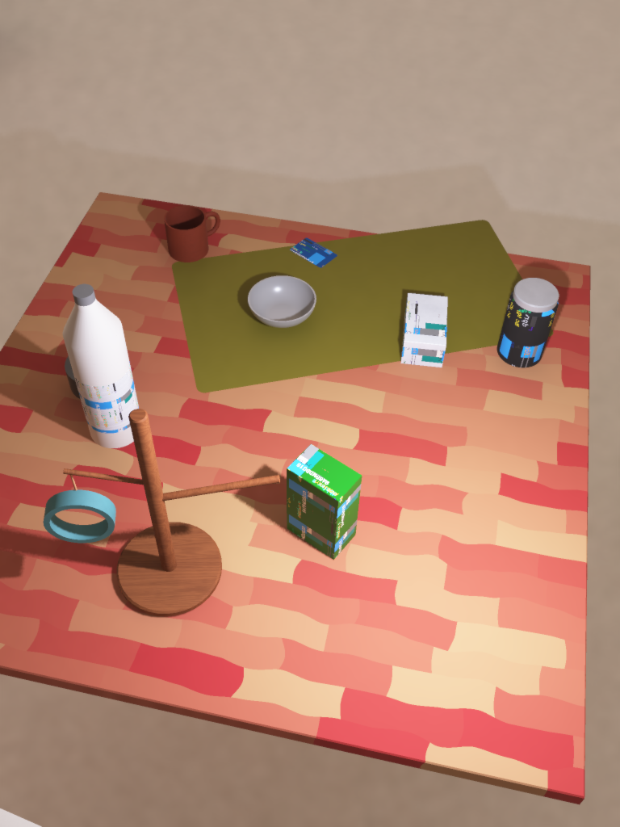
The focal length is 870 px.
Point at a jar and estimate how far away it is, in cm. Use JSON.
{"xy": [528, 322], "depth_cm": 149.4}
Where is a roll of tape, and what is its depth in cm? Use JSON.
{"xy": [79, 502], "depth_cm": 112.3}
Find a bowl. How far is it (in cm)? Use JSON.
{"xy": [282, 301], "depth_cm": 168.2}
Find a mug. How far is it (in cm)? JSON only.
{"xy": [188, 240], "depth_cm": 171.6}
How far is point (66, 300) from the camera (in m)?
1.679
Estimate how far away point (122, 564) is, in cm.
129.3
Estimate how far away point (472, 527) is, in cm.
136.2
